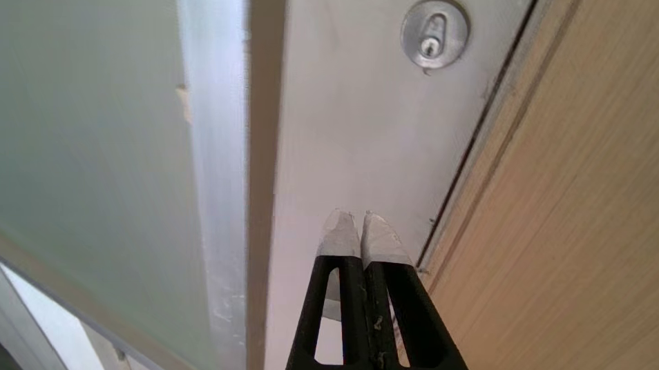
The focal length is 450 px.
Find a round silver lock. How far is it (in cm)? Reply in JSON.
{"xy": [436, 23], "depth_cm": 33.0}
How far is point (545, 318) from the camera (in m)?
0.266
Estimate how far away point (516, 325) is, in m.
0.281
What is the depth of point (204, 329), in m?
0.307
